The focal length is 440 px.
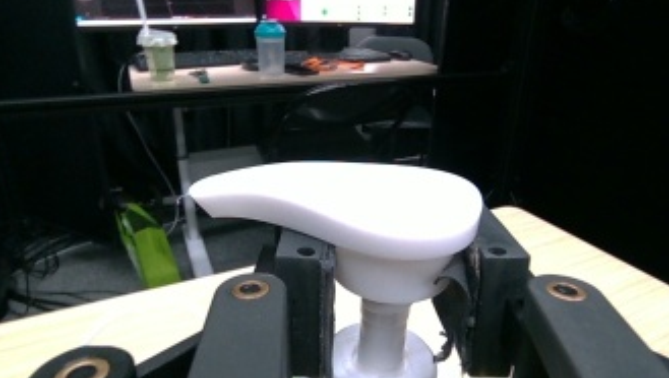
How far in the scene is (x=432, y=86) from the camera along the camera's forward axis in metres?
1.348

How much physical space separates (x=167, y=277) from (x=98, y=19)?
83.5 cm

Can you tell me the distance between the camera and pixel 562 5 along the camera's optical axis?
136.0 centimetres

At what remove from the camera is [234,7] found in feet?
5.150

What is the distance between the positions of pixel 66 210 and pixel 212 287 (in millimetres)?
1468

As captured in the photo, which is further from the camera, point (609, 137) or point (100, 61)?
point (100, 61)

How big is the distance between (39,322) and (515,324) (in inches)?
22.45

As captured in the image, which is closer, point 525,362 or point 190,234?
point 525,362

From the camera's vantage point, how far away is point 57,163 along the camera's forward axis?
163.4cm

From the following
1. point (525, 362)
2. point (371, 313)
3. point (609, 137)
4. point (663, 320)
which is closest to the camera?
point (525, 362)

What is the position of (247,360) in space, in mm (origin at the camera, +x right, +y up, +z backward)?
(-11, -23, -58)

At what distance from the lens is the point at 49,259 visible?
5.572 ft

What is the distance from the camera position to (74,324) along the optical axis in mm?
495

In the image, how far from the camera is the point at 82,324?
0.495m

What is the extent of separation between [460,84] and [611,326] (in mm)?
1418

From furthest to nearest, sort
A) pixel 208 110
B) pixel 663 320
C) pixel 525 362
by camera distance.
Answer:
pixel 208 110 → pixel 663 320 → pixel 525 362

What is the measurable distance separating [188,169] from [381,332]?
1.641 meters

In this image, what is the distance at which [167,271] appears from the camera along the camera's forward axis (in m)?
1.409

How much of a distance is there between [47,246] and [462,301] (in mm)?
2060

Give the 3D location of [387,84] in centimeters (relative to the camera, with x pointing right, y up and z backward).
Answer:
(15.0, 29.6, -124.9)

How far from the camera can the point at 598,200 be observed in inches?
52.97

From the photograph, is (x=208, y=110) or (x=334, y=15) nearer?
(x=334, y=15)

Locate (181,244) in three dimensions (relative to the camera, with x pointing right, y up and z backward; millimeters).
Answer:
(-627, -231, -1820)
